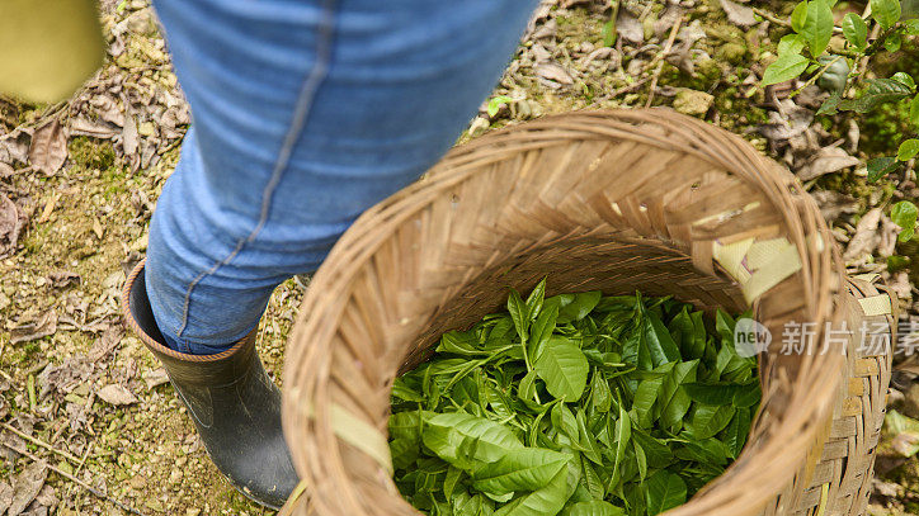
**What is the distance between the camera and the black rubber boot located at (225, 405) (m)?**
0.824 m

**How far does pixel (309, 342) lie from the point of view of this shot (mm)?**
547 mm

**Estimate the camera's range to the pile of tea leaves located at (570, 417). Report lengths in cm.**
74.8 cm

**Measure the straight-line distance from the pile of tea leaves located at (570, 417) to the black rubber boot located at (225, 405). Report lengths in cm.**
29.3 cm

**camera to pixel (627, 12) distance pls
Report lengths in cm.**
104.7 cm

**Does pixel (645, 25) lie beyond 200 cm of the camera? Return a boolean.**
false

